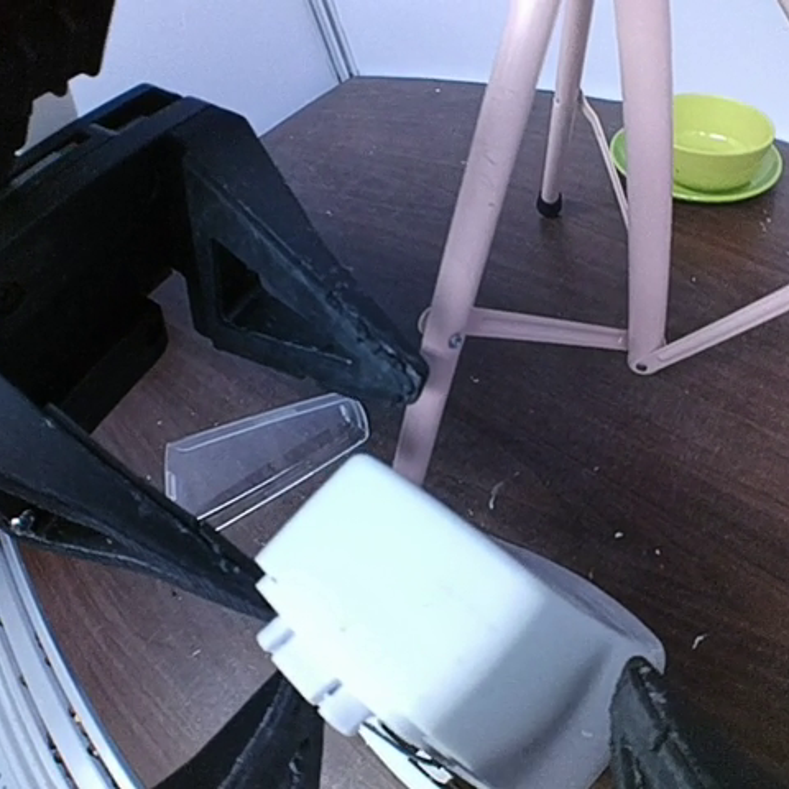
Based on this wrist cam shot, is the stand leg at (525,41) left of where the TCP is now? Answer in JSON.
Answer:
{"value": false}
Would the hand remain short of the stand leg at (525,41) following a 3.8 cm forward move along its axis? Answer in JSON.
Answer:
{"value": true}
